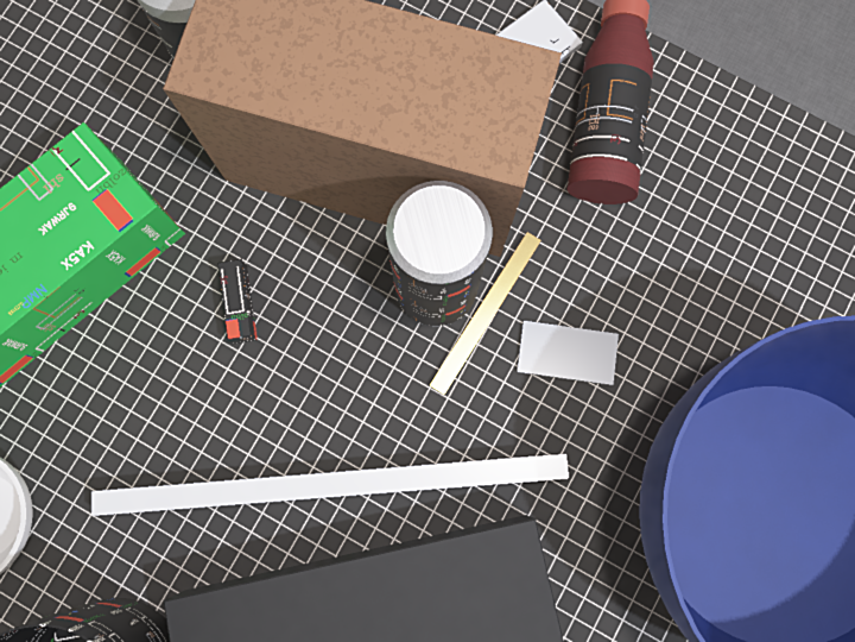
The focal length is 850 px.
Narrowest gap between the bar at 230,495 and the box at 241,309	8.6 cm
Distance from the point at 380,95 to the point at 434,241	7.9 cm
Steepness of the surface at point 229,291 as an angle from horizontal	0 degrees
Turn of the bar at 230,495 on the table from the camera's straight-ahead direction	85 degrees
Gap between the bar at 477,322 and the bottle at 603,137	3.5 cm
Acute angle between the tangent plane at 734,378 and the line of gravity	20 degrees
